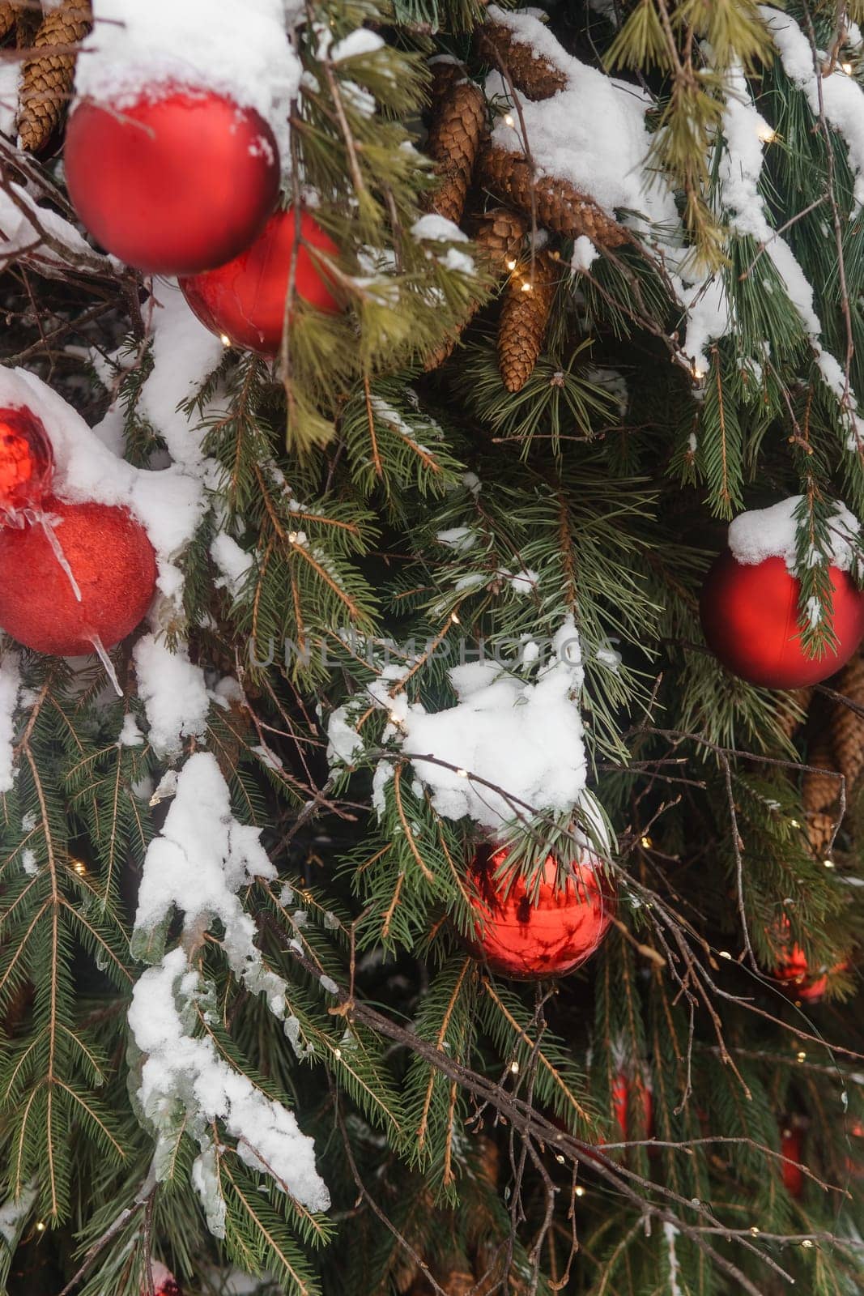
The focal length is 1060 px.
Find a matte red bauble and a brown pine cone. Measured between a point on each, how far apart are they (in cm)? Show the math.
Matte red bauble: pixel (172, 176), depth ≈ 43.4 cm
Brown pine cone: pixel (496, 256), depth ≈ 56.4 cm
Gap across the image ≈ 14.1 cm
Depth gap = 56.4 - 43.4 = 13.0 cm
Total distance = √(gap across the image² + depth gap²) = √(14.1² + 13.0²) = 19.2 cm
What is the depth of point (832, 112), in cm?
57.2
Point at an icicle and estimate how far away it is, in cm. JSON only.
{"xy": [58, 552], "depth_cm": 56.4}
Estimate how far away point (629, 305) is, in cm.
59.3
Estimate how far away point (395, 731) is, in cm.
59.9
